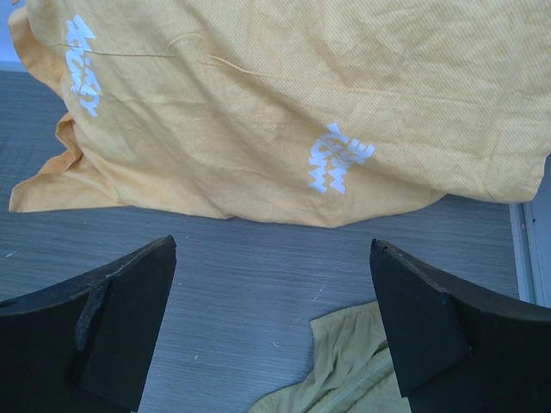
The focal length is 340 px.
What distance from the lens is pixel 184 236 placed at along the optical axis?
459 millimetres

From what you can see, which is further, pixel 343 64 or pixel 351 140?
pixel 351 140

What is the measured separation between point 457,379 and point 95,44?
1.345ft

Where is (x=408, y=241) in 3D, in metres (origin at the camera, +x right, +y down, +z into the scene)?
(0.170, 0.046, 0.433)

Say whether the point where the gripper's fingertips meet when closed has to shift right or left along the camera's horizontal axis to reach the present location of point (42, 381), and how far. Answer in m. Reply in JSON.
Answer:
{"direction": "left", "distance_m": 0.045}

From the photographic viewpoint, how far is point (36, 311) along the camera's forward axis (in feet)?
0.215

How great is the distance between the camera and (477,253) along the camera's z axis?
421 millimetres

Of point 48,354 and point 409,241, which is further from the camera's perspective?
point 409,241

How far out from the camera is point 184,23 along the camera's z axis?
301 millimetres

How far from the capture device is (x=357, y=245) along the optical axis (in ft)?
1.430

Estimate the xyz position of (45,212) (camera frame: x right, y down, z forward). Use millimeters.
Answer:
(-340, 10, 489)

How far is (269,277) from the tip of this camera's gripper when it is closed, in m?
0.288

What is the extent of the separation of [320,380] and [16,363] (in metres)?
0.329

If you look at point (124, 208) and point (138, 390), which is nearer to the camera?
point (138, 390)

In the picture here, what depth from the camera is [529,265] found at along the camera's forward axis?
0.459m

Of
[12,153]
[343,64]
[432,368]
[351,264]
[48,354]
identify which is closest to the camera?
[48,354]

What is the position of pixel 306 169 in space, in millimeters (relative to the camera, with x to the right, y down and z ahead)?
(34, -41, 386)

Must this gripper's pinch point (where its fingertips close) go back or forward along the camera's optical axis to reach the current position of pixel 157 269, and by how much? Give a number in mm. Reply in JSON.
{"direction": "back", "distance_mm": 22}

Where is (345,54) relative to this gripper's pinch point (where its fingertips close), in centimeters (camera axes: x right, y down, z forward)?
(6.3, -15.0, 14.3)

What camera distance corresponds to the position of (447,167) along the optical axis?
333 millimetres

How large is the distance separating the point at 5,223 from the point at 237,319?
1.228 feet

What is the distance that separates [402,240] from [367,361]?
0.525ft

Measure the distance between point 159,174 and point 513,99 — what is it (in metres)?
0.409

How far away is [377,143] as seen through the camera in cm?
32.7

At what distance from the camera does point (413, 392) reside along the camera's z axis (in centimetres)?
10.2

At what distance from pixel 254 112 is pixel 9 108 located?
50.3 centimetres

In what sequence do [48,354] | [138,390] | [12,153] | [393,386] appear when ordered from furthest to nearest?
[12,153] > [393,386] > [138,390] > [48,354]
